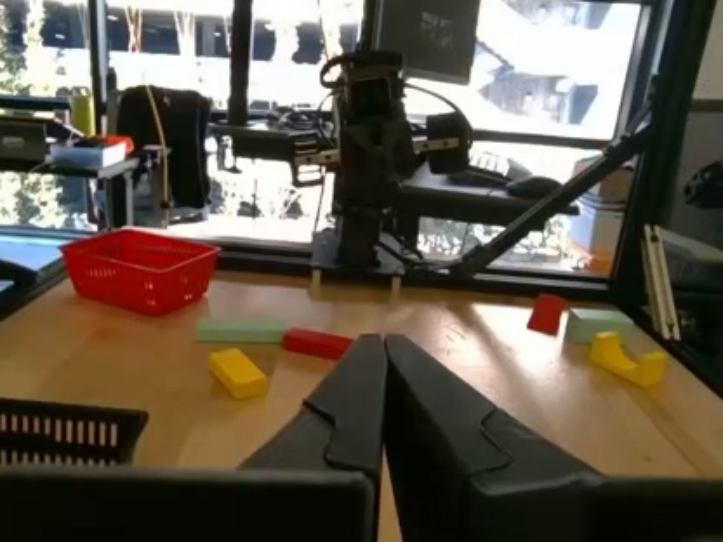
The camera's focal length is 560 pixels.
The surface at 464,403 and the surface at 216,423: distance? Answer: about 39.7 cm
The surface at 440,370 and the surface at 198,172: distance? Answer: about 307.0 cm
The surface at 393,384 and the surface at 431,304: distance? Answer: about 65.7 cm
Depth comparison between the surface at 393,384 and the surface at 198,172: which is farther? Answer: the surface at 198,172
How much more depth does the surface at 431,304 have than the surface at 216,423? Answer: about 30.0 cm
Guess how far the surface at 464,403 is from the lens. Answer: about 7.4 cm
Give me the range from the camera to the surface at 440,370. Answer: about 8.5 cm
